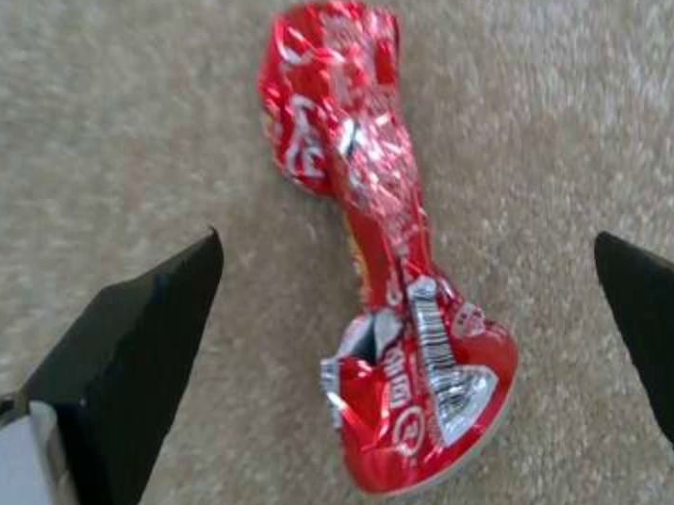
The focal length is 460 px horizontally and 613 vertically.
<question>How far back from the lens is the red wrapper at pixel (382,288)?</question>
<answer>about 5.7 in</answer>
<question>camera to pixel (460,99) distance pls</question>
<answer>about 7.4 in</answer>
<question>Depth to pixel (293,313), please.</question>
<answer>about 6.8 in</answer>
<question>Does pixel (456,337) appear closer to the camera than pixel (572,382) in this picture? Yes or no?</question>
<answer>yes</answer>
